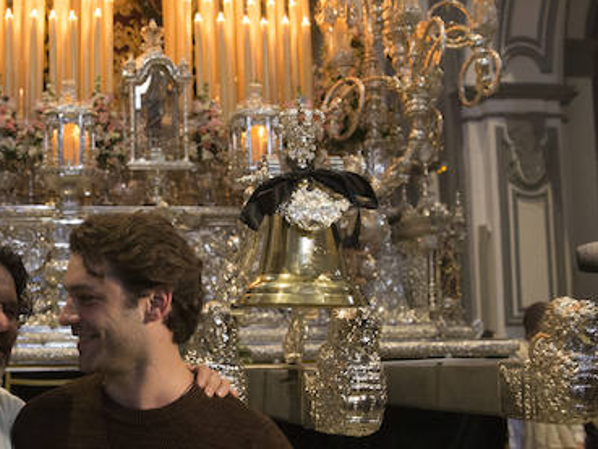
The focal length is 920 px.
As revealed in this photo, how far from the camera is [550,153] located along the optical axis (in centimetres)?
1014

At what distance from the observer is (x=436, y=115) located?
15.0ft

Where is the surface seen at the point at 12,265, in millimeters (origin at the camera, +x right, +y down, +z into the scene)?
(-669, 93, 2079)

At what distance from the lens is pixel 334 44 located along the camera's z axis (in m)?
4.97

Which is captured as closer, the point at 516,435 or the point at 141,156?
the point at 141,156

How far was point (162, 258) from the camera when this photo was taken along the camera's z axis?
2.00 m

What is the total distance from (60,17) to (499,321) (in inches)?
238

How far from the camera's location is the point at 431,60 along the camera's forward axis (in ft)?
15.4

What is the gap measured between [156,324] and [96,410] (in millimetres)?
233

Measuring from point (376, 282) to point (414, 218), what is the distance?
355 millimetres

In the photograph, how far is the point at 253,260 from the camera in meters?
3.48

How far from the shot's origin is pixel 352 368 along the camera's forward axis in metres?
2.93

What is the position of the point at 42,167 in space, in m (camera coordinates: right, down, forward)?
(-1.23, -0.28, 4.33)

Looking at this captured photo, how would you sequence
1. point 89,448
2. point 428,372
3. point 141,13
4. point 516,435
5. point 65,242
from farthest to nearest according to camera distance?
point 141,13, point 516,435, point 65,242, point 428,372, point 89,448

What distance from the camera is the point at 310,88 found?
203 inches

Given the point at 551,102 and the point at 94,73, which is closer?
the point at 94,73

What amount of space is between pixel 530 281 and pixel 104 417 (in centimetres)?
834

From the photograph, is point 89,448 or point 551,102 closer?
point 89,448

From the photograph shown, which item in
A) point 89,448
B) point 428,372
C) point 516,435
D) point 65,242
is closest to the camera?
point 89,448

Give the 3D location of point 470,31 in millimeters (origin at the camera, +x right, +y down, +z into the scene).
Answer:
(787, -906, 4621)

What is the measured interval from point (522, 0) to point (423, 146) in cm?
605

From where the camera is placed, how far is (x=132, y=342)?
193cm

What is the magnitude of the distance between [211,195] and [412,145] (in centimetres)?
105
